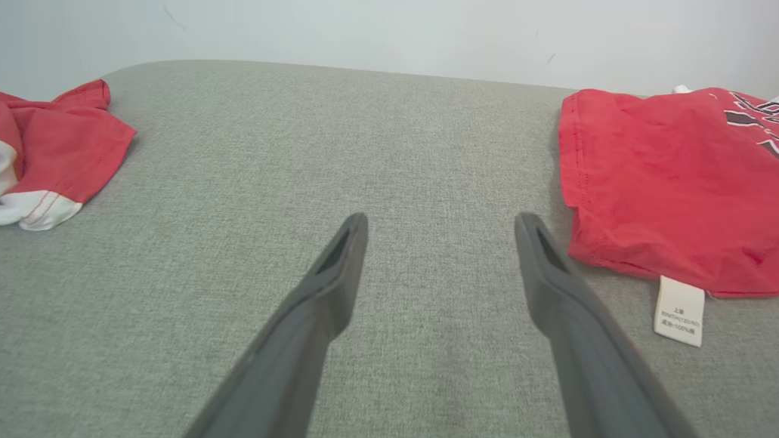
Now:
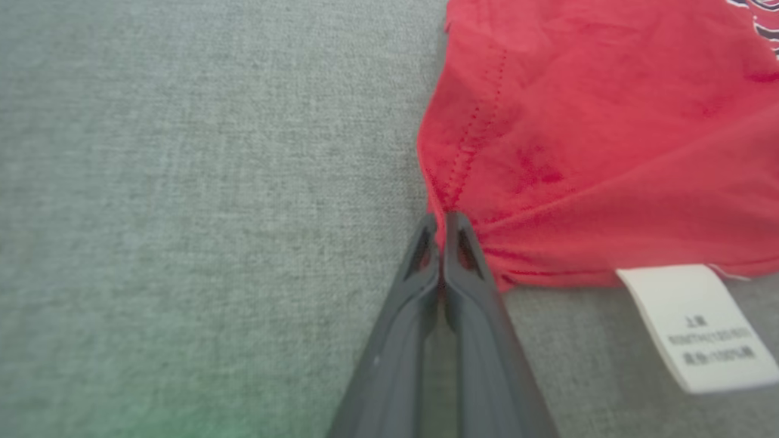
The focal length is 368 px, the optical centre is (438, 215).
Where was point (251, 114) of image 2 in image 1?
[471, 193]
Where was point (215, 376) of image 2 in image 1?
[476, 288]
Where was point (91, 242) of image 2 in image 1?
[421, 237]
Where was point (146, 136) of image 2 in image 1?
[431, 199]
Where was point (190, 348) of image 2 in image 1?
[465, 277]
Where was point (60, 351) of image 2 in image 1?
[419, 272]
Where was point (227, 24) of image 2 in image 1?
[450, 152]
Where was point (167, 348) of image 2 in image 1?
[457, 276]
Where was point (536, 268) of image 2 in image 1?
[605, 268]
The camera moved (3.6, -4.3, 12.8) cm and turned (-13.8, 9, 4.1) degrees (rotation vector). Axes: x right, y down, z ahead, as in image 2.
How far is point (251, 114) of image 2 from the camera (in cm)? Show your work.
Match in image 1: (471, 193)
Lens distortion: small
With the camera's turn undone = (471, 193) rotated by (13.8, -9, -4.1) degrees = (408, 101)
Parallax in x = 408 - 251 = 157 px
Pixels from centre = 408 - 438 = -30 px
Depth = (focal length × move right - pixels from centre × move ahead) / parallax = (368 × 3.6 - (-30) × 12.8) / 157 = (1324.8 - (-384)) / 157 = 1708.8 / 157 = 10.9 cm
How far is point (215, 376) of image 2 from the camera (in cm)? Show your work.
Match in image 1: (476, 288)
Lens distortion: small
With the camera's turn undone = (476, 288) rotated by (13.8, -9, -4.1) degrees = (420, 197)
Parallax in x = 420 - 215 = 205 px
Pixels from centre = 420 - 438 = -18 px
Depth = (focal length × move right - pixels from centre × move ahead) / parallax = (368 × 3.6 - (-18) × 12.8) / 205 = (1324.8 - (-230.4)) / 205 = 1555.2 / 205 = 7.6 cm
